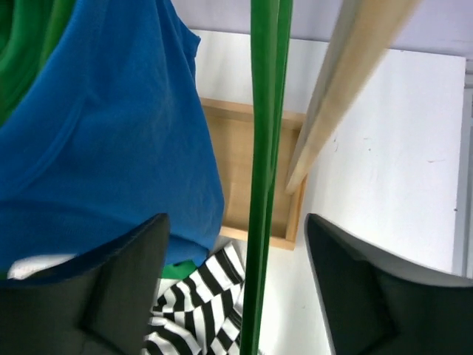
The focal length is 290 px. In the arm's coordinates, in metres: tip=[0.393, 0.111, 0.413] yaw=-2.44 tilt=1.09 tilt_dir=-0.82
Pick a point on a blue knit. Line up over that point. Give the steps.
Blue knit: at (106, 146)
Where the gripper would land: (260, 237)
Offset right in the image ≈ -0.070 m
Offset up in the image ≈ 0.040 m
Image right, in the arm's axes = (cos(yaw), sin(yaw)) = (cos(-2.44), sin(-2.44)) = (-0.764, -0.645)
Image up, in the arm's axes = (-sin(yaw), cos(yaw)) = (0.645, -0.764)
Move = offset right × image right + offset up × image up = -0.070 × (-0.764, -0.645) + 0.040 × (0.645, -0.764) = (0.079, 0.015) m
Target = tip + move = (0.393, 0.111) + (0.079, 0.015) = (0.472, 0.126) m
Length of the move = √(0.079² + 0.015²) = 0.080 m
Lined up to begin with (within 0.02 m)? 0.080 ≥ 0.02, so no
